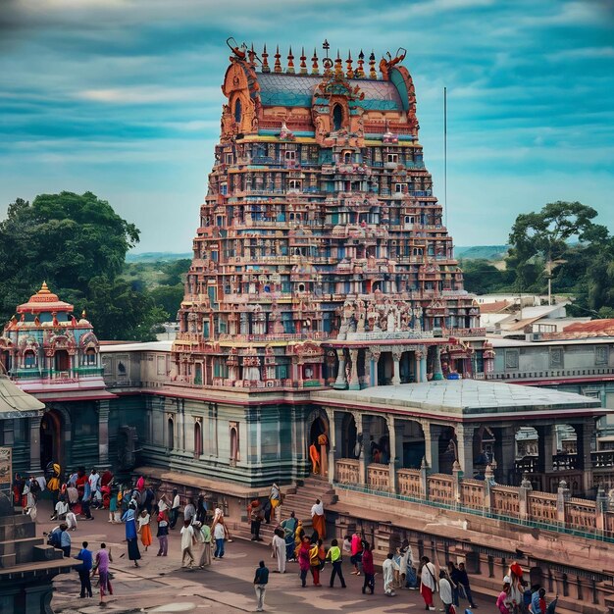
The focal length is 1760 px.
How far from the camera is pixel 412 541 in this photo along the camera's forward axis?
44.0 metres

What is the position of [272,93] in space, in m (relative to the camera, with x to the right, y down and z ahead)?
(-1.07, -6.57, 54.12)

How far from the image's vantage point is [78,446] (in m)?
56.8

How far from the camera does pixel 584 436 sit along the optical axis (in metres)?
45.1

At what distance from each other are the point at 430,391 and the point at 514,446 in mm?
3406

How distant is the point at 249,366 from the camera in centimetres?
5147

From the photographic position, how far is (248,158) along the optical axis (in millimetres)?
53500

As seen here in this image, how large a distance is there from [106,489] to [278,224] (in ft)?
31.7

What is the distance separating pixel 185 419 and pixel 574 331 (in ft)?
92.4

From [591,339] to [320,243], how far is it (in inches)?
506

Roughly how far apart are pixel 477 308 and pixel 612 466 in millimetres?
9051

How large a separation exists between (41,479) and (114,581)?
11.9 meters

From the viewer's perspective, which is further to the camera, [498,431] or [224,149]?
[224,149]

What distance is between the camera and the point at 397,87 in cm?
5656

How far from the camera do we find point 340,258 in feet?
176

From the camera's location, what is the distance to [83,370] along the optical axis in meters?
57.1

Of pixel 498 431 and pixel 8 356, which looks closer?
pixel 498 431

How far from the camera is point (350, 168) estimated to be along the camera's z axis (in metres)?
53.9

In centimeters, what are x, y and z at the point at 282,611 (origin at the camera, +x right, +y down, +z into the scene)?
(-54, 689, 3972)

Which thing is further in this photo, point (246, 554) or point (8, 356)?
point (8, 356)

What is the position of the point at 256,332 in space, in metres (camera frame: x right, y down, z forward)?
(-1.50, 0.77, 52.03)
